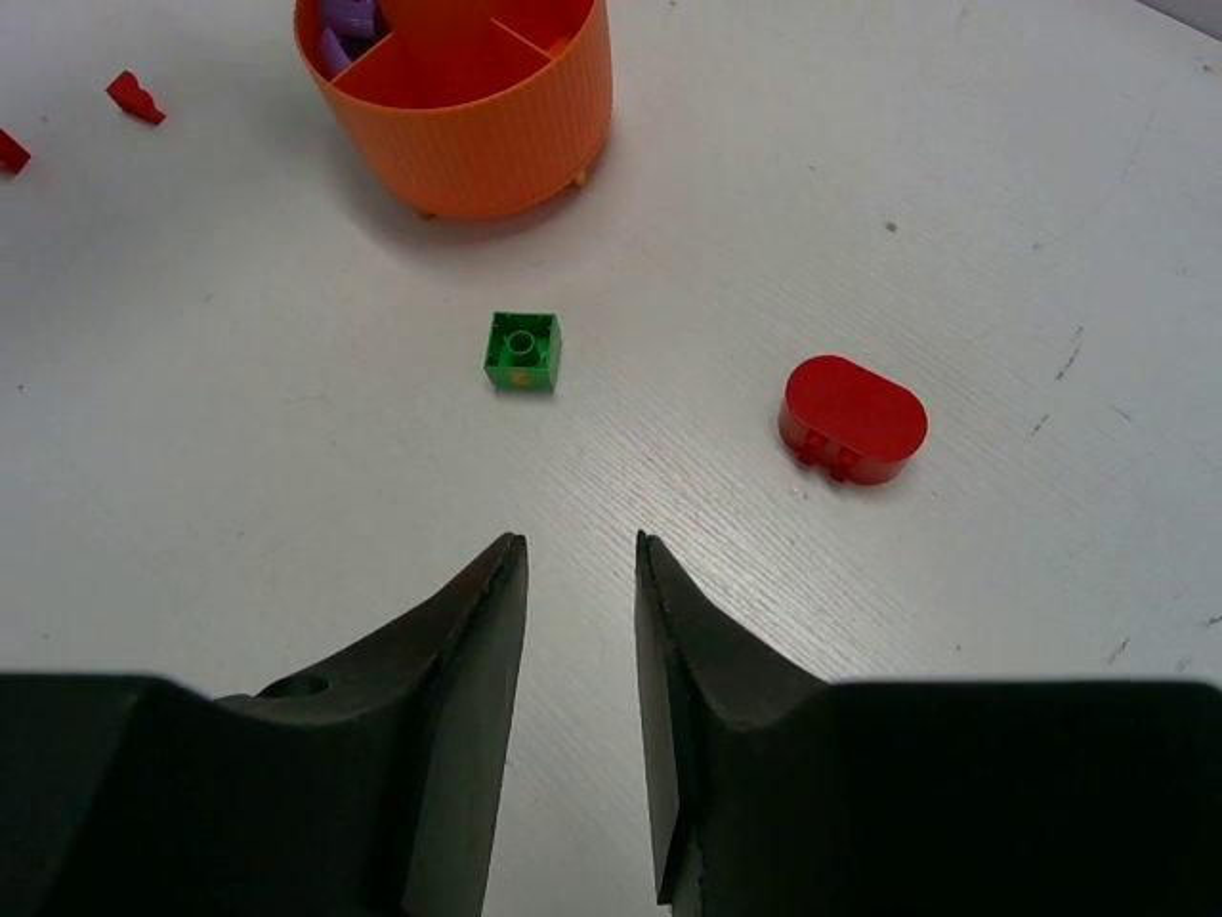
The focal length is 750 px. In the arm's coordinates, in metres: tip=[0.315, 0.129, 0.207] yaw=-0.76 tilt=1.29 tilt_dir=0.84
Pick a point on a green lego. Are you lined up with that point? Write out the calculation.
Green lego: pixel (524, 342)
Going straight down, the gripper lands at: (630, 678)
Gap right in the image ≈ -0.053 m
Gap up in the image ≈ 0.158 m
Image right, in the arm's axes = (cos(yaw), sin(yaw)) = (cos(-0.76), sin(-0.76)) = (0.725, -0.689)
Image up, in the arm's axes = (-sin(yaw), cos(yaw)) = (0.689, 0.725)
Move = gap right × image right + gap up × image up = -0.053 × (0.725, -0.689) + 0.158 × (0.689, 0.725) = (0.070, 0.151) m
Target = tip + move = (0.315, 0.129) + (0.070, 0.151) = (0.385, 0.280) m
Length of the move = √(0.070² + 0.151²) = 0.166 m
Lined up (within 0.02 m)? 0.166 ≥ 0.02, so no
